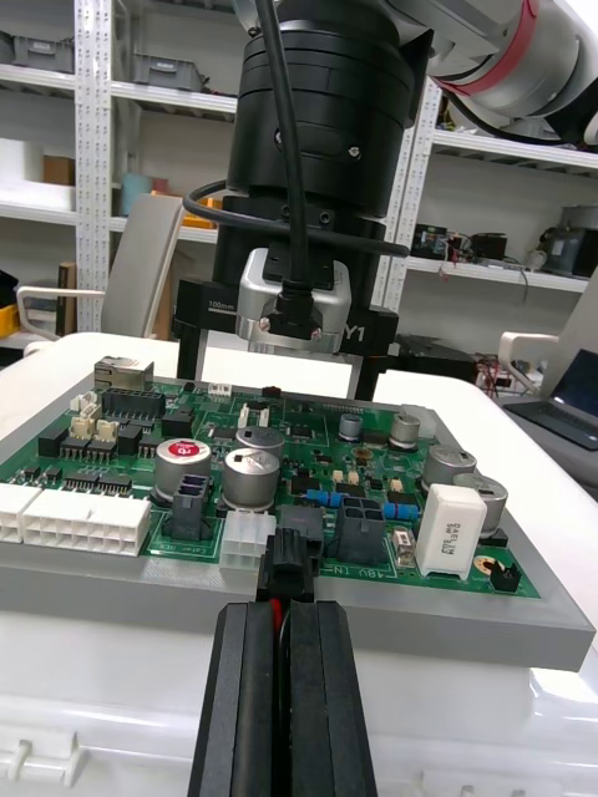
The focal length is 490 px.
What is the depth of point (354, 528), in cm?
14.1
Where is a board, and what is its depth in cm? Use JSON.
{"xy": [299, 451], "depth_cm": 21.2}
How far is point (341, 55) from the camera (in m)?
0.22
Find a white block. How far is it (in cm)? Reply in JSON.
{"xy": [452, 529], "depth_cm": 13.7}
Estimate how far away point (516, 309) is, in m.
2.85
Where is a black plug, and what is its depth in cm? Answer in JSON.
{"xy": [289, 565], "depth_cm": 11.4}
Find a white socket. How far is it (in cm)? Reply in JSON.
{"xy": [248, 537], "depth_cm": 13.5}
